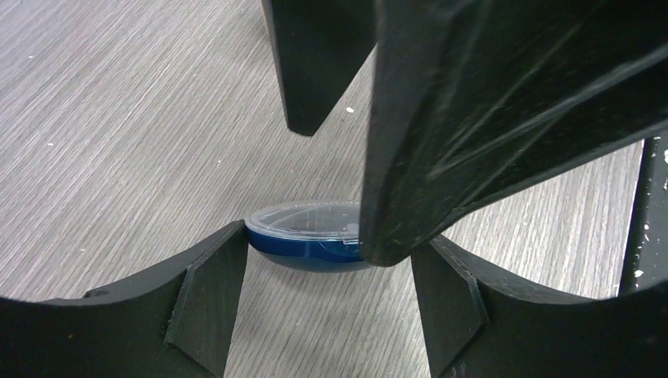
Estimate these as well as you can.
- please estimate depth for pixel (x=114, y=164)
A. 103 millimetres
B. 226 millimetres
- B. 226 millimetres
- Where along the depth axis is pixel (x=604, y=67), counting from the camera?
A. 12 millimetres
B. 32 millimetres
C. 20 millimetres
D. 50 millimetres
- D. 50 millimetres
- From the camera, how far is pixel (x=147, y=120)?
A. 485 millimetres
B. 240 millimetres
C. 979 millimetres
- B. 240 millimetres
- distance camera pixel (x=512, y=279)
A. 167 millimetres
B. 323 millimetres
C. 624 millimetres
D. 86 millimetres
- D. 86 millimetres
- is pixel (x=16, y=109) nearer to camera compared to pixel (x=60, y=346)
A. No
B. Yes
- A. No
